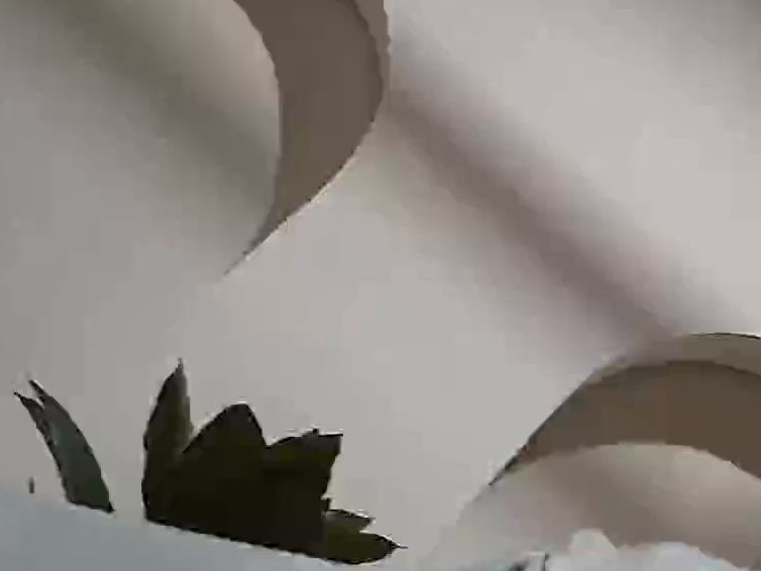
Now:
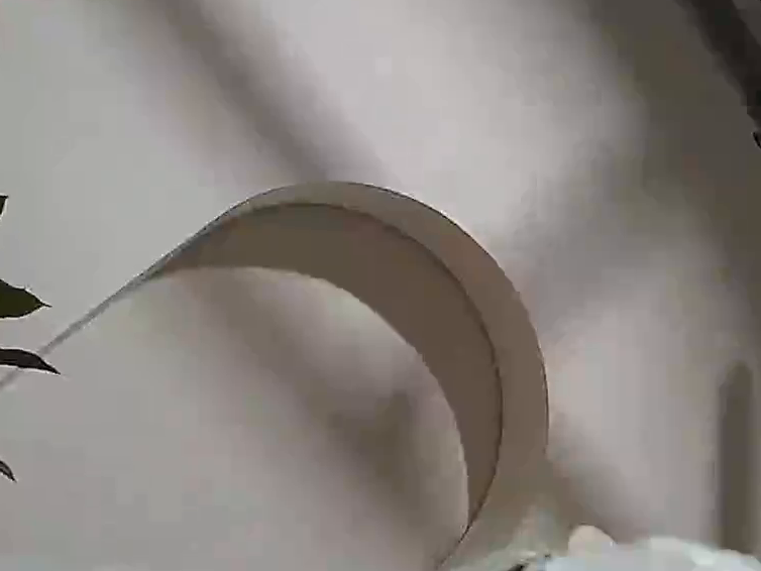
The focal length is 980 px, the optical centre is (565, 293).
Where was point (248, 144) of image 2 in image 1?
[582, 315]
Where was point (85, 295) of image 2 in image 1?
[442, 513]
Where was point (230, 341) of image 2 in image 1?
[595, 531]
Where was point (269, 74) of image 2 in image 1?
[588, 236]
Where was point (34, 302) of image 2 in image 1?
[391, 545]
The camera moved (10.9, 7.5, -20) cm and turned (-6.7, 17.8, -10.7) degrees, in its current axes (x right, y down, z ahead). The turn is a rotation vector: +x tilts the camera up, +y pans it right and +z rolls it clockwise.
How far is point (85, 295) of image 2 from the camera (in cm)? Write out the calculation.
Same point in image 1: (442, 513)
Lens distortion: too large to triangulate
Depth by eye ≈ 147.8 cm
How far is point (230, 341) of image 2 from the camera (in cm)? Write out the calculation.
Same point in image 1: (595, 531)
Lens distortion: small
With the camera's turn undone = (595, 531) rotated by (6.7, -17.8, 10.7) degrees = (251, 393)
Shift in y = 393 - 341 = 52 px
Pixels from centre = 393 - 293 = 100 px
Depth = (focal length · move down - pixels from centre · move ahead) / shift = (980 · 7.5 - 100 · (-20)) / 52 = (7350 - (-2000)) / 52 = 9350 / 52 = 179.8 cm
